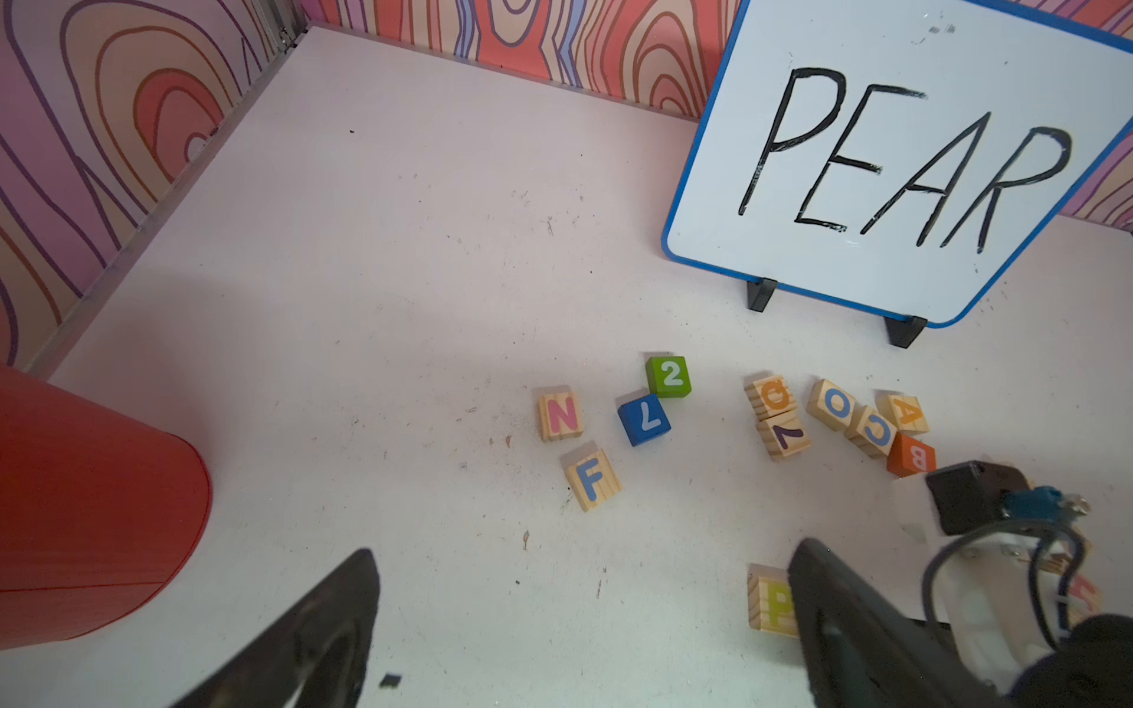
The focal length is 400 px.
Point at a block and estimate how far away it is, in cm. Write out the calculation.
Pixel: (592, 478)
Endpoints: (573, 491), (613, 470)
Apparent span = sqrt((613 - 573)**2 + (491 - 470)**2) = 45 px
Real span ~ 3.1 cm
Distance = focal length * real span / apparent span = 400 * 3.1 / 45 = 27.6 cm
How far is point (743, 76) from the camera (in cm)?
28.8
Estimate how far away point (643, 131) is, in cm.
46.5
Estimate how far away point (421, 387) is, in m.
0.295
